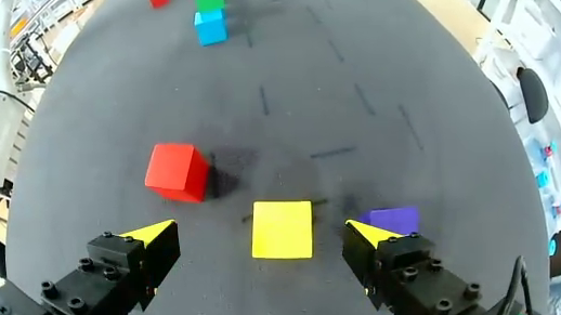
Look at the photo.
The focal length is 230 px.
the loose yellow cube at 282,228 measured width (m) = 0.030
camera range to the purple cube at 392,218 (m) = 0.106
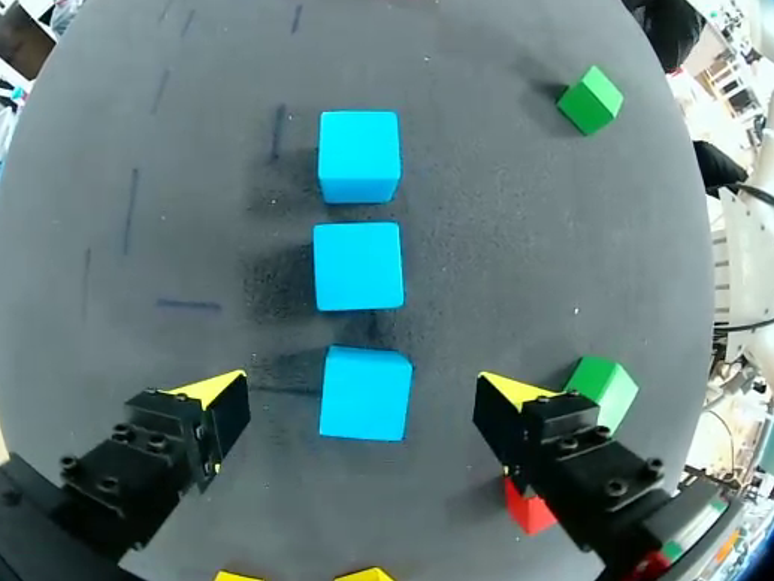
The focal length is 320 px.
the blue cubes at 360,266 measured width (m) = 0.030
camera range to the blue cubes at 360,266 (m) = 0.107
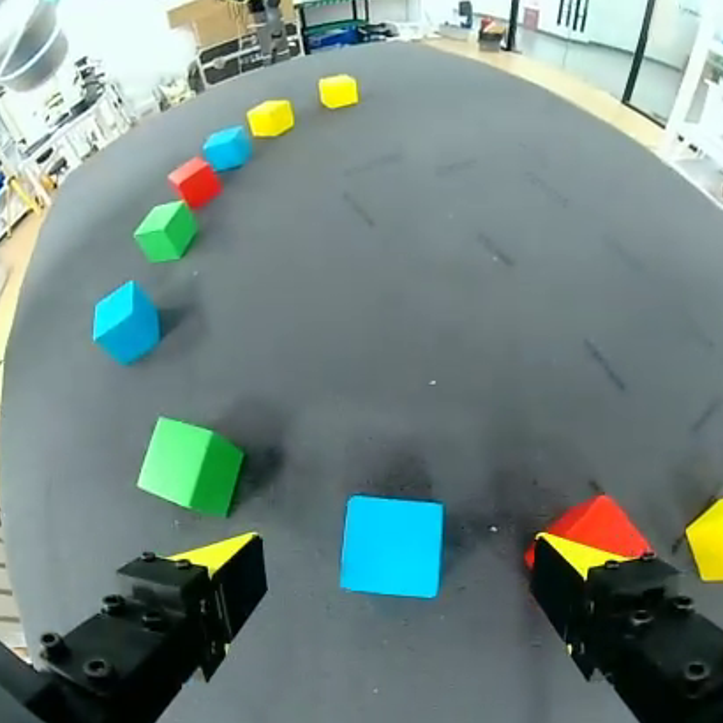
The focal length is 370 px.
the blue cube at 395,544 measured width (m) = 0.030
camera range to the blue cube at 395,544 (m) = 0.105
